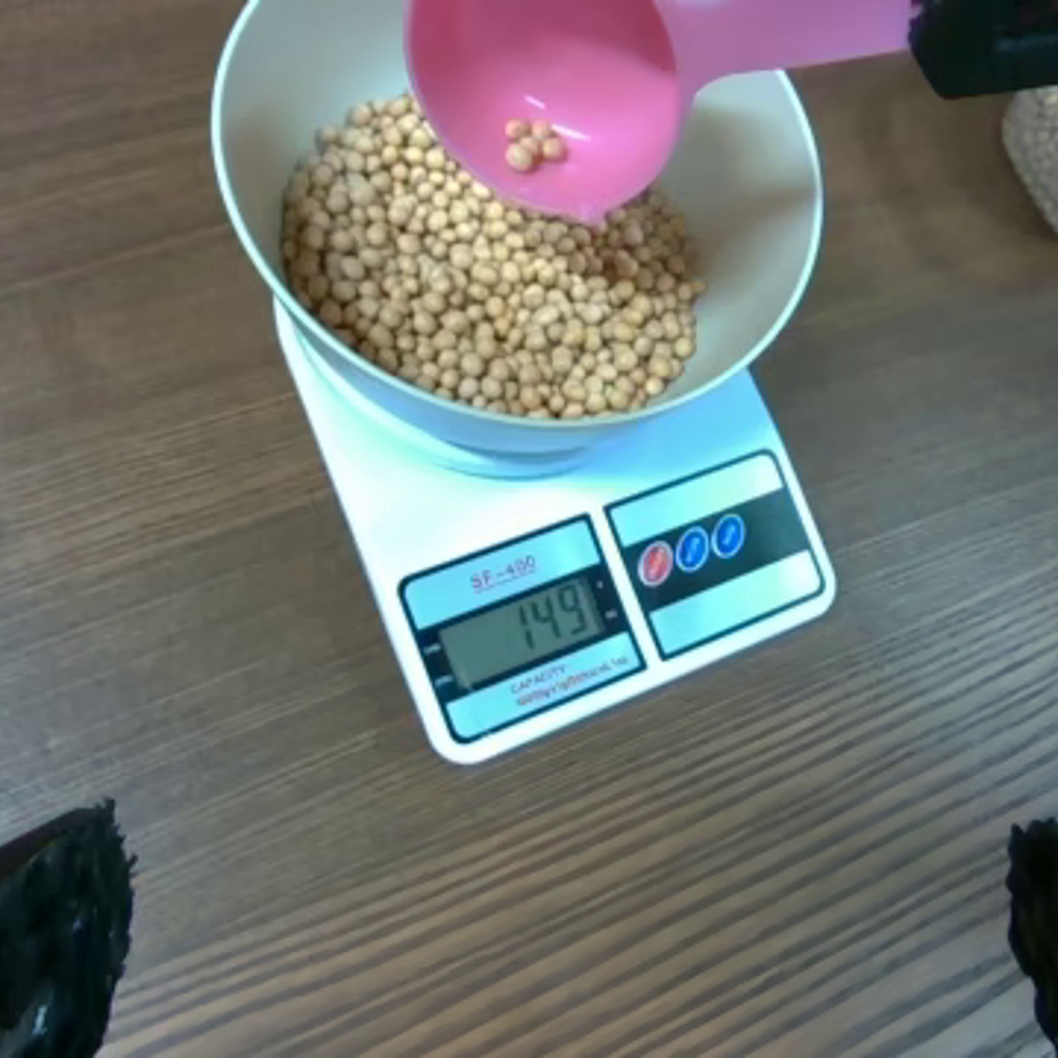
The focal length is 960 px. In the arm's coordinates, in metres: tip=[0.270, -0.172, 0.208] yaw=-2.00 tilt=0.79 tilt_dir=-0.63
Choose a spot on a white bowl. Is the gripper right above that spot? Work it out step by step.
White bowl: at (312, 54)
Where the gripper would land: (455, 845)
Gap right in the image ≈ -0.057 m
Gap up in the image ≈ 0.220 m
Image right, in the arm's axes = (cos(yaw), sin(yaw)) = (cos(-2.00), sin(-2.00)) = (-0.416, -0.909)
Image up, in the arm's axes = (-sin(yaw), cos(yaw)) = (0.909, -0.416)
Move = gap right · image right + gap up · image up = -0.057 · (-0.416, -0.909) + 0.220 · (0.909, -0.416) = (0.224, -0.040) m
New position = tip + move = (0.270, -0.172) + (0.224, -0.040) = (0.494, -0.212) m
Distance to move = √(0.224² + (-0.040)²) = 0.228 m
Lined up (within 0.02 m)? 0.228 ≥ 0.02, so no
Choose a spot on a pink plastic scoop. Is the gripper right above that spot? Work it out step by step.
Pink plastic scoop: at (586, 63)
Where the gripper would land: (455, 845)
Gap right in the image ≈ 0.015 m
Gap up in the image ≈ 0.182 m
Image right, in the arm's axes = (cos(yaw), sin(yaw)) = (cos(-2.00), sin(-2.00)) = (-0.416, -0.909)
Image up, in the arm's axes = (-sin(yaw), cos(yaw)) = (0.909, -0.416)
Move = gap right · image right + gap up · image up = 0.015 · (-0.416, -0.909) + 0.182 · (0.909, -0.416) = (0.159, -0.089) m
New position = tip + move = (0.270, -0.172) + (0.159, -0.089) = (0.429, -0.261) m
Distance to move = √(0.159² + (-0.089)²) = 0.182 m
Lined up (within 0.02 m)? 0.182 ≥ 0.02, so no
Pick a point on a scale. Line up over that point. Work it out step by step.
Scale: at (586, 571)
Where the gripper would land: (455, 845)
Gap right in the image ≈ 0.038 m
Gap up in the image ≈ 0.087 m
Image right, in the arm's axes = (cos(yaw), sin(yaw)) = (cos(-2.00), sin(-2.00)) = (-0.416, -0.909)
Image up, in the arm's axes = (-sin(yaw), cos(yaw)) = (0.909, -0.416)
Move = gap right · image right + gap up · image up = 0.038 · (-0.416, -0.909) + 0.087 · (0.909, -0.416) = (0.063, -0.071) m
New position = tip + move = (0.270, -0.172) + (0.063, -0.071) = (0.333, -0.243) m
Distance to move = √(0.063² + (-0.071)²) = 0.095 m
Lined up to begin with (within 0.02 m)? 0.095 ≥ 0.02, so no
